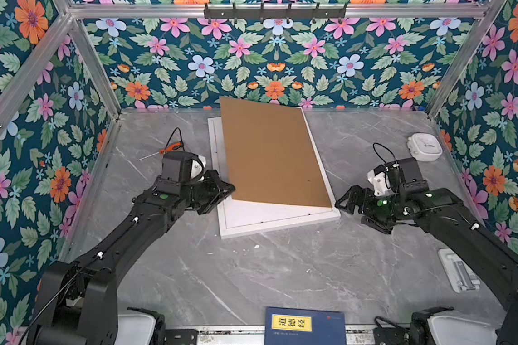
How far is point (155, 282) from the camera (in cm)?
84.7
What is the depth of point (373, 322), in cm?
78.6
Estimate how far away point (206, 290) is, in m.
0.838
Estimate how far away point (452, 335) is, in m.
0.591
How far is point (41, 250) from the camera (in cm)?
86.5
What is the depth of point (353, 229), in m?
0.940
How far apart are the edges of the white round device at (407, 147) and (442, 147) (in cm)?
11.7
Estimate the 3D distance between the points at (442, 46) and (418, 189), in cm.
62.2
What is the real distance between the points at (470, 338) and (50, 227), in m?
0.983
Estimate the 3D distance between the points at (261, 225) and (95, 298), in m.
0.546
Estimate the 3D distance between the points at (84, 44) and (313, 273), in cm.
93.8
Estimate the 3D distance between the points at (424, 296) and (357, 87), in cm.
68.4
